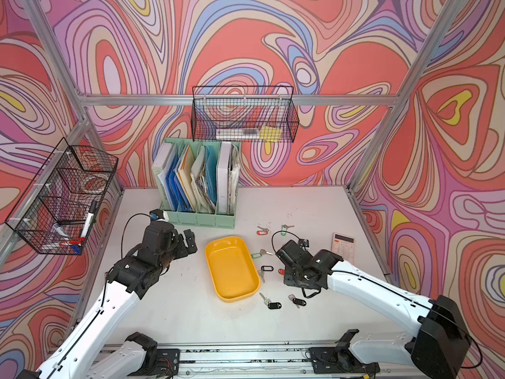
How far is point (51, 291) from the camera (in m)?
0.792
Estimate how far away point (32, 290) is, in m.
0.718
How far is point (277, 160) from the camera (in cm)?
115.7
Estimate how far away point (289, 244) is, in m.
0.657
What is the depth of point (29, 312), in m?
0.701
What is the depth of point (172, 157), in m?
1.017
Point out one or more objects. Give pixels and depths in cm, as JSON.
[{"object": "documents and folders", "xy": [192, 179], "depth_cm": 94.7}]
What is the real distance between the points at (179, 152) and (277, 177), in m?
0.515
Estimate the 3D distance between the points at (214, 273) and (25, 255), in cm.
59.3
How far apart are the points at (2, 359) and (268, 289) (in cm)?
77.9
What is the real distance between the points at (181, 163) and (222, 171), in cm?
16.7
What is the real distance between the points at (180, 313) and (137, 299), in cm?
40.4
